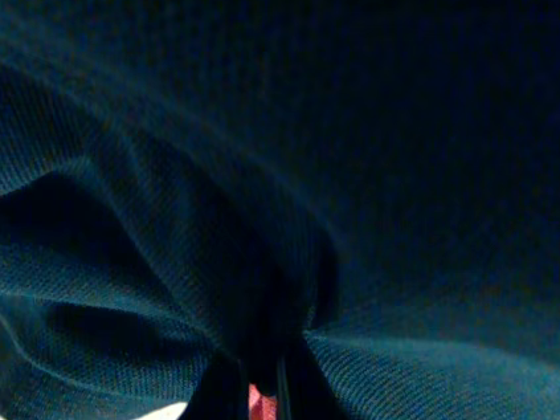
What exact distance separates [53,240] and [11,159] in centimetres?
2.7

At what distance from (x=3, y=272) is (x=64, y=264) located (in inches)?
0.73

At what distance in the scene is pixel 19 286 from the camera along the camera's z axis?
0.119m

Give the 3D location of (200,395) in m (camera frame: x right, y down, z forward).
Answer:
(-0.012, 0.029, 0.067)

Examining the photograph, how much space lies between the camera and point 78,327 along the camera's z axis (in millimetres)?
134

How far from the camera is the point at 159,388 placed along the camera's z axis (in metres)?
0.132

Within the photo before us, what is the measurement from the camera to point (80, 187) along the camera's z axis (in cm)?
11.3

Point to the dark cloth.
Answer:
(238, 166)

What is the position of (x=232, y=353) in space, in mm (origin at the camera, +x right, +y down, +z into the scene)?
(-10, 29, 86)

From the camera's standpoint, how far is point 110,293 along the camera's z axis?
0.392ft

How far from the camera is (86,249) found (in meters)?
0.116

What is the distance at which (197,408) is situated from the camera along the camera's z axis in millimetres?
63

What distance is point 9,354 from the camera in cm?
14.8
